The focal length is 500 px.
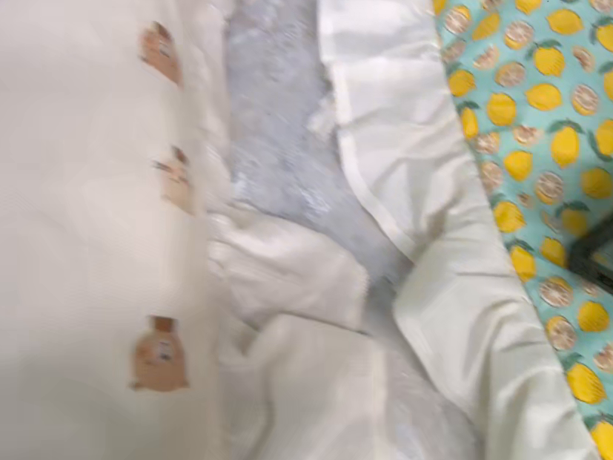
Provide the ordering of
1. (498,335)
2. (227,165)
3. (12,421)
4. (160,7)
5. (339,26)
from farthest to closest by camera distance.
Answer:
(339,26), (227,165), (160,7), (498,335), (12,421)

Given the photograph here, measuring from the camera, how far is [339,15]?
1.264 feet

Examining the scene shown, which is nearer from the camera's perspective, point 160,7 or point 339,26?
point 160,7

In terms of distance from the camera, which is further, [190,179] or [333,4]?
[333,4]

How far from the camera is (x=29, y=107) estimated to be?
9.02 inches

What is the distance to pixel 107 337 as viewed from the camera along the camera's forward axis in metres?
0.21

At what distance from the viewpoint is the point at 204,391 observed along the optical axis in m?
0.23

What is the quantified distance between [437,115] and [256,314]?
7.10 inches

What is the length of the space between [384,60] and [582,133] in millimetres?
152

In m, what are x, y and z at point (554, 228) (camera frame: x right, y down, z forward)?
(0.156, -0.001, 0.289)

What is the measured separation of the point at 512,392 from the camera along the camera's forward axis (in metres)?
0.23

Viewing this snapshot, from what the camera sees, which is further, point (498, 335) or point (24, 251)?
point (498, 335)

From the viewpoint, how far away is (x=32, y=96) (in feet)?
0.76

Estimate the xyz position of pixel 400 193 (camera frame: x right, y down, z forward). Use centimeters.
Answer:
(6.5, -2.2, 32.9)

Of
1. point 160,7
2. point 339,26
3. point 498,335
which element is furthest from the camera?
point 339,26

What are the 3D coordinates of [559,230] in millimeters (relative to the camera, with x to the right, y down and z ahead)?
(160, 0, 288)

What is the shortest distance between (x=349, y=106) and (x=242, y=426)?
0.687 ft

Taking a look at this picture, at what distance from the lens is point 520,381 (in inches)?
9.11

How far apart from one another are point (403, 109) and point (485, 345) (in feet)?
0.57

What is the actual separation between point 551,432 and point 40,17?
29.0 cm

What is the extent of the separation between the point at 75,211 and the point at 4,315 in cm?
4.2

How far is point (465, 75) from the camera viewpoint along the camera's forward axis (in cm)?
34.9

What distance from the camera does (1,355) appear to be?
0.19 meters
